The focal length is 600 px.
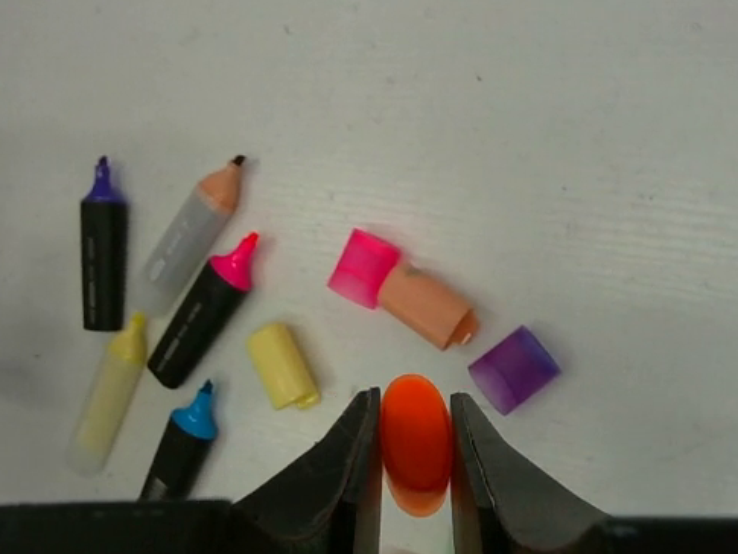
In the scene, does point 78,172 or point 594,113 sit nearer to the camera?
point 594,113

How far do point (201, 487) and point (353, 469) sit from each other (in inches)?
10.38

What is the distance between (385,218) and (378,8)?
101 millimetres

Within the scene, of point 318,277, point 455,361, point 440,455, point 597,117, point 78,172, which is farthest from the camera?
point 78,172

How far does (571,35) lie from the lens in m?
0.253

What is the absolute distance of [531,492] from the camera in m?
0.081

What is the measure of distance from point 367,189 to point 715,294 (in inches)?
6.29

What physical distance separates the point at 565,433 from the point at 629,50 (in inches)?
6.37

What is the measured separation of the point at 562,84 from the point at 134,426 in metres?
0.290

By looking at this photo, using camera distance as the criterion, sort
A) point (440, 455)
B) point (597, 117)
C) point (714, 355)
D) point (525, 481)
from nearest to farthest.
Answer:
point (525, 481)
point (440, 455)
point (714, 355)
point (597, 117)

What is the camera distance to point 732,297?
22.1 centimetres

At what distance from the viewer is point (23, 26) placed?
1.308 feet

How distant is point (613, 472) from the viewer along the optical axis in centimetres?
23.7

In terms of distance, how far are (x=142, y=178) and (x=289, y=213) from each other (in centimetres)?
10.1

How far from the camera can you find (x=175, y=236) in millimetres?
322

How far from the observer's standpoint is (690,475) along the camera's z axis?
8.83 inches

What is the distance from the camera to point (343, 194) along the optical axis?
29.7 centimetres

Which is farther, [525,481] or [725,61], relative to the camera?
[725,61]

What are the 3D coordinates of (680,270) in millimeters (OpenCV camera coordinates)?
(125, -3, 230)

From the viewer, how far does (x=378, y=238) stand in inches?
11.26

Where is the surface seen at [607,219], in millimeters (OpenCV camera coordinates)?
(100, -24, 243)

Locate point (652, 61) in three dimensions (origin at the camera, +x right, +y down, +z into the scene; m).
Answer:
(0.116, -0.088, 0.238)
